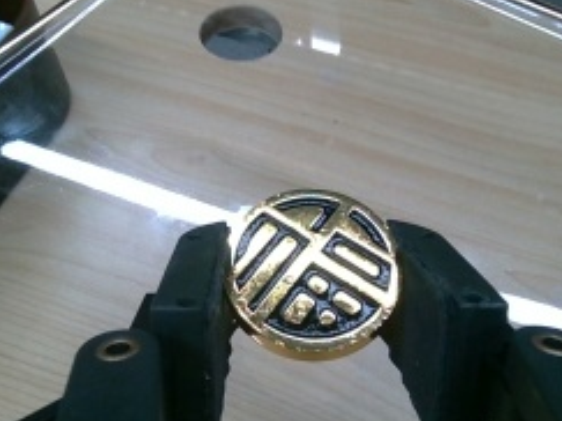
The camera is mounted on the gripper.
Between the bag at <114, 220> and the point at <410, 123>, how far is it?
I can't find the bag in this picture.
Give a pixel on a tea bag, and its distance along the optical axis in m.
I can't spot any tea bag.
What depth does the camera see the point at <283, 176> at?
Around 0.252 meters.
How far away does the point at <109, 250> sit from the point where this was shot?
Its depth is about 0.227 meters.
